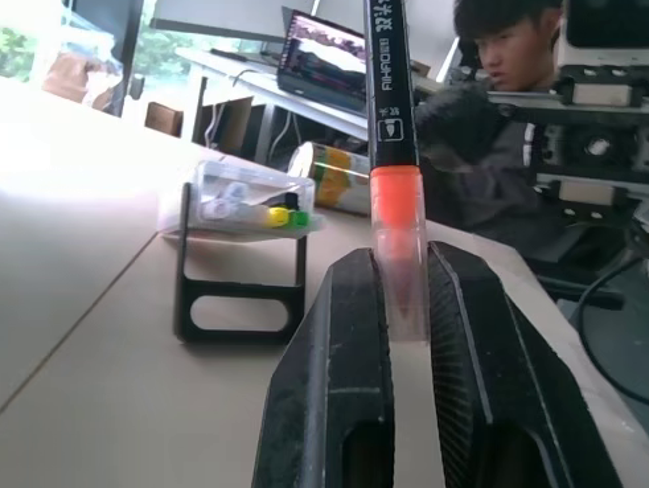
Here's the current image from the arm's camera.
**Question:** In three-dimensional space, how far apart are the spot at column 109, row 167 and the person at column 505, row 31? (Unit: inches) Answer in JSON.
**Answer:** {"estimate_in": 27.8}

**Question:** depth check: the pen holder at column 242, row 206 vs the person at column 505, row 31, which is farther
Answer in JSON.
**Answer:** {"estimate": "person"}

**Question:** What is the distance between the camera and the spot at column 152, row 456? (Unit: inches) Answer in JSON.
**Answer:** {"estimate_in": 9.0}

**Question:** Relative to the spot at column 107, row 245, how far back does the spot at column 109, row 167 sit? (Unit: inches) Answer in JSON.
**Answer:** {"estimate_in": 4.5}

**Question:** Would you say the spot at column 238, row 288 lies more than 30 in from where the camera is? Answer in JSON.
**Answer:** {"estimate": false}

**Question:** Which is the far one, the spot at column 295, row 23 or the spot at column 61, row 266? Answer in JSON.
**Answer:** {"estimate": "spot at column 295, row 23"}

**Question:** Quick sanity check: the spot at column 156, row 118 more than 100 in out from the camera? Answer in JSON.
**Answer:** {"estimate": false}

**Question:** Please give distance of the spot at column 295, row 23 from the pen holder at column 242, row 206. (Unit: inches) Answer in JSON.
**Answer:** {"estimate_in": 45.1}

